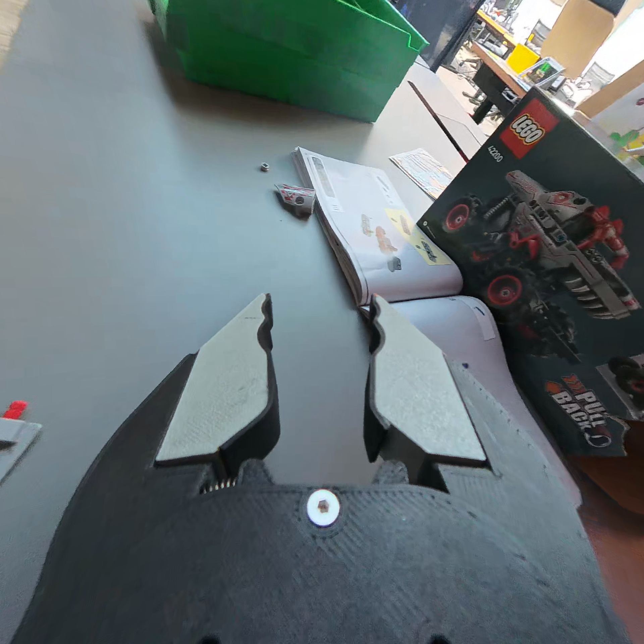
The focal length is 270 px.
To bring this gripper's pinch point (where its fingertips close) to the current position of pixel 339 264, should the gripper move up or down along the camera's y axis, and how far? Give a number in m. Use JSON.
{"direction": "up", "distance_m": 0.037}

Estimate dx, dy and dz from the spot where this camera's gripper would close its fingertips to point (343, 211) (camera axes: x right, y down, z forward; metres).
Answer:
(0.022, -0.094, 0.112)

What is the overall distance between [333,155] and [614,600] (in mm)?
449

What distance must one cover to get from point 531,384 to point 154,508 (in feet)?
0.941

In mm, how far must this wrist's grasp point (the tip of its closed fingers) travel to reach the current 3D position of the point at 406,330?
61

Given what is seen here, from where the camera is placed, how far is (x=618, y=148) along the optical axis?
0.707 feet

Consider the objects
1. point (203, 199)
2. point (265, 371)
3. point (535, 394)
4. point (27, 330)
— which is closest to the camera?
point (265, 371)

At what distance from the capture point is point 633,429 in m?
0.176

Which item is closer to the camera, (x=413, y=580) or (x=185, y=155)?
(x=413, y=580)

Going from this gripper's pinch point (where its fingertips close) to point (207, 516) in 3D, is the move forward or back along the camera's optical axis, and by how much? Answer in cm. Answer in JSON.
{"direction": "back", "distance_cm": 10.4}

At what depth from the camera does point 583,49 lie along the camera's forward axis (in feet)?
4.401

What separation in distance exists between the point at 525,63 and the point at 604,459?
2564 mm

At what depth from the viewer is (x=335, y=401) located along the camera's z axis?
0.174 meters

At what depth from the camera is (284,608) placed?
39 mm

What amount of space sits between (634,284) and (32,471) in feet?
1.116

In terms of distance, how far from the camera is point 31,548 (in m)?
0.101

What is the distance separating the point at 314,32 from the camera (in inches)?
11.03

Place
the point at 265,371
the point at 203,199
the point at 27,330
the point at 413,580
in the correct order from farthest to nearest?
the point at 203,199 → the point at 27,330 → the point at 265,371 → the point at 413,580

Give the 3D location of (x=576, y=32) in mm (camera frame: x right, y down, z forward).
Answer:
(1271, -1447, 1352)

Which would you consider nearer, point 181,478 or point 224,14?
point 181,478

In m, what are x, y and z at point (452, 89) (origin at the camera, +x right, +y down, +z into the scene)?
(1.825, -3.245, 3.775)

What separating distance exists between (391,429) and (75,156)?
0.874 ft

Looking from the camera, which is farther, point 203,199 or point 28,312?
point 203,199

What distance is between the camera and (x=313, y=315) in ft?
0.659

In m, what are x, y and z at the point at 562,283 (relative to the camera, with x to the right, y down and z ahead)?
(0.185, -0.029, 0.207)

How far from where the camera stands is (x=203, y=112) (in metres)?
0.268

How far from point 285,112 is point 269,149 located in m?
0.091
